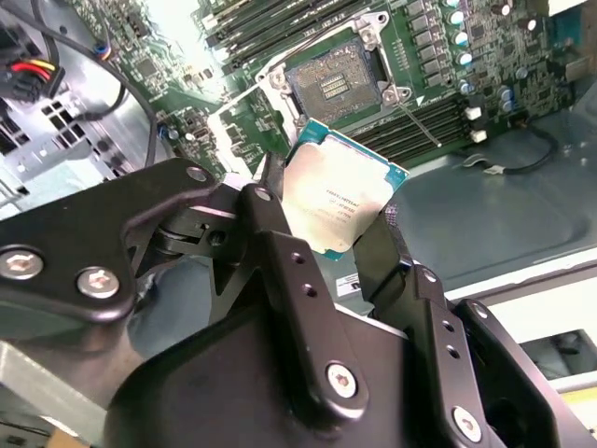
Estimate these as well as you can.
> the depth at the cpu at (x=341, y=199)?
Its depth is about 0.146 metres.
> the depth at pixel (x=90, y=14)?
Its depth is about 0.255 metres.
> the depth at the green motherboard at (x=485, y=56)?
Its depth is about 0.262 metres.
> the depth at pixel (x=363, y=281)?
Its depth is about 0.143 metres.
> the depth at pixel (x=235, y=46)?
Its depth is about 0.260 metres.
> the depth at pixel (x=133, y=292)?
Its depth is about 0.064 metres.
